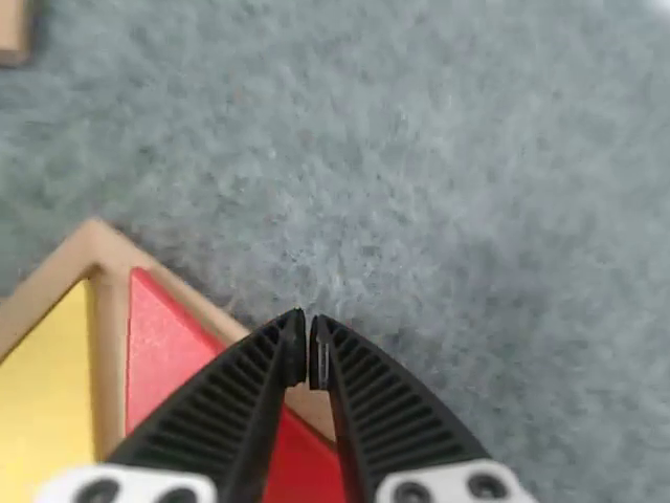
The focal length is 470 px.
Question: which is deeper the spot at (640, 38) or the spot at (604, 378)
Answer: the spot at (640, 38)

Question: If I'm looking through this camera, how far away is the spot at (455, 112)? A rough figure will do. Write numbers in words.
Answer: eighteen centimetres

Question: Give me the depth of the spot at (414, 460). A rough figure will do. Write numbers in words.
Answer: eight centimetres

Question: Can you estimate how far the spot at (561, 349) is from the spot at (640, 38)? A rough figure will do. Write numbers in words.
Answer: fifteen centimetres

